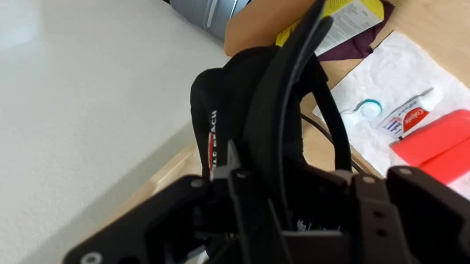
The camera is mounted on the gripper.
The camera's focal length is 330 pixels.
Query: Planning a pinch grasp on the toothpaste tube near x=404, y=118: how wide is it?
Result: 3.2 centimetres.
